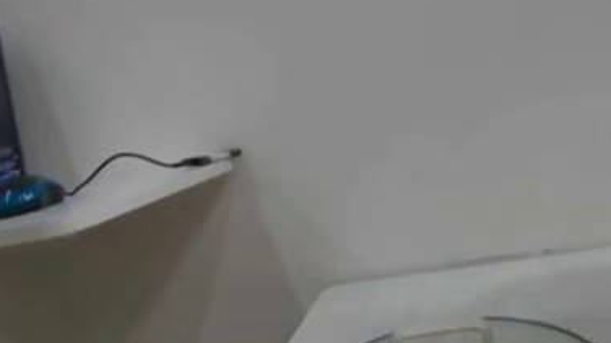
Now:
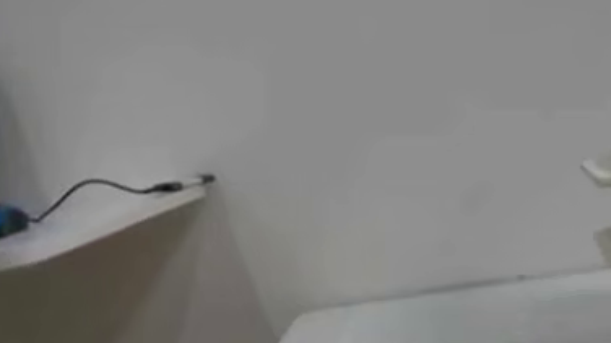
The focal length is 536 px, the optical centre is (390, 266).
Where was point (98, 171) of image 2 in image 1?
[128, 144]
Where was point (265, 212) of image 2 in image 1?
[291, 186]
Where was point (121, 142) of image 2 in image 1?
[149, 116]
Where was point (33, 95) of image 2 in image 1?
[63, 70]
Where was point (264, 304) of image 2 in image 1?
[290, 278]
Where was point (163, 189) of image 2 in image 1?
[191, 163]
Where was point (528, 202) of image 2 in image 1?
[555, 175]
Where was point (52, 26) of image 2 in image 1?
[81, 1]
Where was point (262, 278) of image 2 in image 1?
[288, 252]
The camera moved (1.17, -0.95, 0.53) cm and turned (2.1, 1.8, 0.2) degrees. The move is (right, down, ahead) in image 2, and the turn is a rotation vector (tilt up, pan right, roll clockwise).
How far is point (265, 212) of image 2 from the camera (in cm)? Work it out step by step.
Same point in image 1: (291, 186)
Lens distortion: small
Without the rotation = (291, 186) rotated by (-2.1, -1.8, -0.2) degrees = (274, 206)
Shift in x = 274 - 265 = 9 px, too small to triangulate
Estimated depth ≈ 76.1 cm
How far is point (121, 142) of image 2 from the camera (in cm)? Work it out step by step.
Same point in image 1: (149, 116)
Lens distortion: small
Without the rotation = (149, 116) rotated by (-2.1, -1.8, -0.2) degrees = (130, 136)
Shift in x = 130 - 121 = 9 px, too small to triangulate
Estimated depth ≈ 75.8 cm
